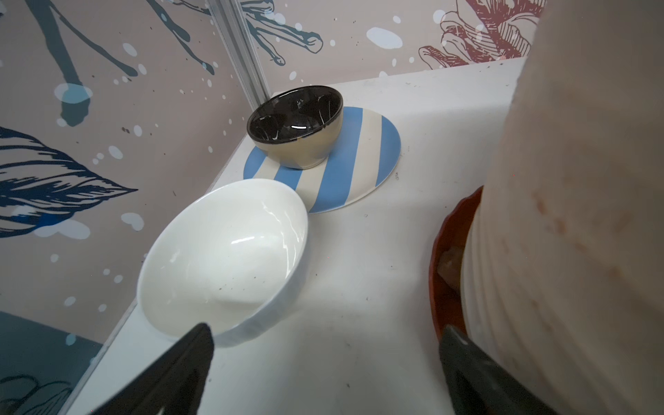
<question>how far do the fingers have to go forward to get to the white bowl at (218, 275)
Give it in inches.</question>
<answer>Close to 3.5in.</answer>
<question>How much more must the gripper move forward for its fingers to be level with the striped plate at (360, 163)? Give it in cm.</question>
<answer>Roughly 20.3cm ahead of the tips.</answer>
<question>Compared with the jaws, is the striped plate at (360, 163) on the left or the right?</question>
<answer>Confirmed: right.</answer>
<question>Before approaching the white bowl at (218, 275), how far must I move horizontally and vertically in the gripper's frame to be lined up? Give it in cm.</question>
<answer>You'd move 9.3cm left and 5.3cm down.</answer>
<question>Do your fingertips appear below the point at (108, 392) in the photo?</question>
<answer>No.</answer>
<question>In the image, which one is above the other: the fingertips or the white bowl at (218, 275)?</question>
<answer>In the image, the white bowl at (218, 275) is above the fingertips.</answer>
